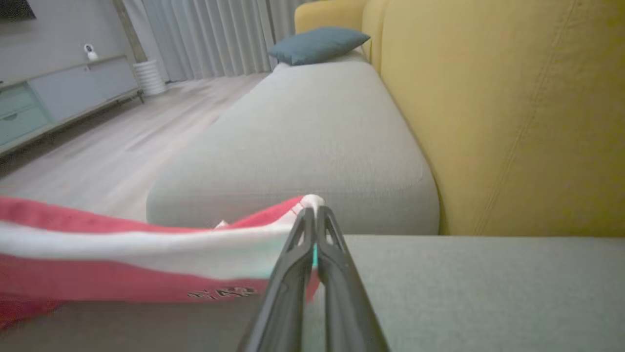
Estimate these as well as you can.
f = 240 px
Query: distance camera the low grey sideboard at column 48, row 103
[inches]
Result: approx. 66 inches
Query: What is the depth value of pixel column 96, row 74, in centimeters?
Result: approx. 205 centimeters
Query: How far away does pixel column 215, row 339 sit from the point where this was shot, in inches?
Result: approx. 7 inches
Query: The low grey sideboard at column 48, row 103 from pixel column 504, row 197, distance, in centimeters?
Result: approx. 271 centimeters
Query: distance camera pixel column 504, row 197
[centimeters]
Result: approx. 31 centimeters
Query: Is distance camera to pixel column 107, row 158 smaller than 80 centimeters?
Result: no
